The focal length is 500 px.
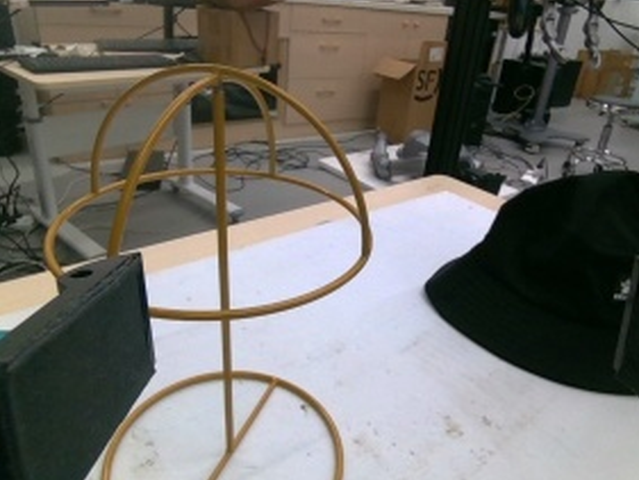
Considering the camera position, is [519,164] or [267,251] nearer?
[267,251]

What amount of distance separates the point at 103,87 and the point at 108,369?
149.0 cm

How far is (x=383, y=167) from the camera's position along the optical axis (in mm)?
2699

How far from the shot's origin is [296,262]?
22.99 inches

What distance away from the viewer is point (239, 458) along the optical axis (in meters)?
0.34

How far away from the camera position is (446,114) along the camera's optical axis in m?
1.67

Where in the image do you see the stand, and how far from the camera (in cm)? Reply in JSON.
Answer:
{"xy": [223, 292], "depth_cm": 27.4}

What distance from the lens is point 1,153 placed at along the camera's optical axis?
2508 mm

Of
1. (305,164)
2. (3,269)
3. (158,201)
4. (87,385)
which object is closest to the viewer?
(87,385)

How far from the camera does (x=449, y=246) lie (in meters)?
0.65

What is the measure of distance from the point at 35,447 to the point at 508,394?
1.378 ft

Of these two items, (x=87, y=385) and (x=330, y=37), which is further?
(x=330, y=37)

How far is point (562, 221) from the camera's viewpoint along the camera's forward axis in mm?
475

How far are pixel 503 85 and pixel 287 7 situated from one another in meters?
1.82

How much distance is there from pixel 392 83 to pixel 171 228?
1896mm

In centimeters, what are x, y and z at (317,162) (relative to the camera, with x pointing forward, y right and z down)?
(295.0, -1.1, -45.9)

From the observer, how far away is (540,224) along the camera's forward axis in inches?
19.36

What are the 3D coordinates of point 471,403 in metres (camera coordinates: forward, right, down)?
(0.403, 0.126, 0.136)
